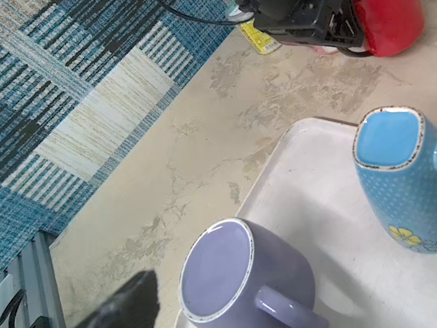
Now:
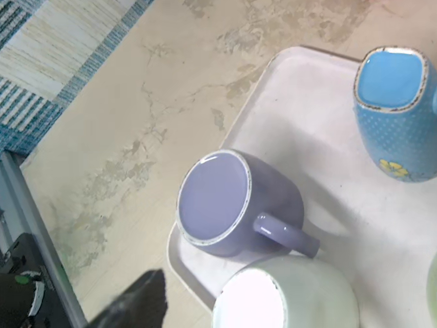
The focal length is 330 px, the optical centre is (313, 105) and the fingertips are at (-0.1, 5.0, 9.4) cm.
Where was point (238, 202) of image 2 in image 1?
[239, 273]
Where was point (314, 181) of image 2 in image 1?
[326, 255]
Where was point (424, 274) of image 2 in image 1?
out of view
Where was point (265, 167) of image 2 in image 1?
[274, 239]
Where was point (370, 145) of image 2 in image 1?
[377, 210]
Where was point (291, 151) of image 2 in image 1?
[303, 223]
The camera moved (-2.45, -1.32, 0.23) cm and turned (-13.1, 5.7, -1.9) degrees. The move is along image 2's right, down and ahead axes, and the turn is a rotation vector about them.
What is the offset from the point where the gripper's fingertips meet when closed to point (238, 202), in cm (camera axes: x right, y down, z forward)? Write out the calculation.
Match in image 1: (239, 273)
Lens distortion: small
Corrected for the turn = (239, 273) rotated by (13.1, -5.7, 1.9) degrees = (207, 187)
Disparity in x = 207 - 238 = -31 px
Pixels from centre = 207 - 313 = -106 px
Depth = (focal length * move right - pixels from centre * move ahead) / disparity = (330 * (-2.45) - (-106) * 0.23) / (-31) = (-808.5 - (-24.38)) / (-31) = -784.12 / (-31) = 25.3 cm
Right of the camera ~ -5.7 cm
Down from the camera ~ 6.9 cm
Offset = (right, down, depth) - fingertips = (-5.7, 6.9, 25.3) - (-0.1, 5.0, 9.4) = (-5.6, 1.9, 15.9) cm
Would the fingertips close on that exact spot? no
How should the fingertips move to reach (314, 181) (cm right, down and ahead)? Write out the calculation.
Match in image 1: (326, 255)
Lens distortion: small
Corrected for the turn = (326, 255) rotated by (13.1, -5.7, 1.9) degrees = (290, 171)
Disparity in x = 290 - 314 = -24 px
Pixels from centre = 290 - 313 = -23 px
Depth = (focal length * move right - pixels from centre * move ahead) / disparity = (330 * (-2.45) - (-23) * 0.23) / (-24) = (-808.5 - (-5.29)) / (-24) = -803.21 / (-24) = 33.5 cm
Right of the camera ~ 0.1 cm
Down from the camera ~ 7.2 cm
Offset = (right, down, depth) - fingertips = (0.1, 7.2, 33.5) - (-0.1, 5.0, 9.4) = (0.2, 2.2, 24.1) cm
Would the fingertips close on that exact spot? no
